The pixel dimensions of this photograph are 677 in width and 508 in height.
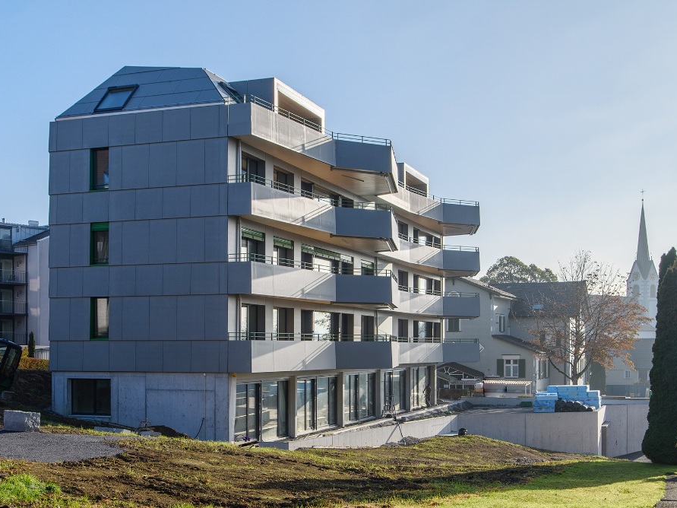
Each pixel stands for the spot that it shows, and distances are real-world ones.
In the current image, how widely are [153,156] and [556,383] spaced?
5266 centimetres

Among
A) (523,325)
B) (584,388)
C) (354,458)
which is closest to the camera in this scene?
(354,458)

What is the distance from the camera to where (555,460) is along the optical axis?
3415cm

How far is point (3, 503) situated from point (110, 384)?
1982 cm

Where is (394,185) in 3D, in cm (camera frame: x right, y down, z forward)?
(289, -350, 4048)

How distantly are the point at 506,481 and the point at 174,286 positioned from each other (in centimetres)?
1475

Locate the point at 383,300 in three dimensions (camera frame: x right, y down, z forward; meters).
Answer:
(2.16, 2.25, 37.89)

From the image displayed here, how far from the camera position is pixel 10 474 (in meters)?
13.4

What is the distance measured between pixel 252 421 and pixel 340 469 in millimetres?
9958

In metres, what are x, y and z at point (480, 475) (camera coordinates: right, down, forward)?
(4.12, 6.42, 22.80)

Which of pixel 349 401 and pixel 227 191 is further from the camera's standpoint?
pixel 349 401

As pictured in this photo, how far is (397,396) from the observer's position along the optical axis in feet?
159

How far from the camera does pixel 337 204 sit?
3991 centimetres

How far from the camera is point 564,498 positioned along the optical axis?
1816 cm

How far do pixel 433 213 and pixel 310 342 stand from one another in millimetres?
19544

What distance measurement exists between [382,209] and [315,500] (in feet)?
86.1

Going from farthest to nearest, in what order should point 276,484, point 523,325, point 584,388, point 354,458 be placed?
point 523,325 → point 584,388 → point 354,458 → point 276,484

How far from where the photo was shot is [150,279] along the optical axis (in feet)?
100

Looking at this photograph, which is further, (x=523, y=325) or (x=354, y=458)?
(x=523, y=325)

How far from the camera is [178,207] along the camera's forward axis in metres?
30.1

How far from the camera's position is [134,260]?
1211 inches

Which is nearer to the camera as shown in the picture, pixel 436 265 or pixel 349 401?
pixel 349 401

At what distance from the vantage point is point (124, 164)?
1216 inches
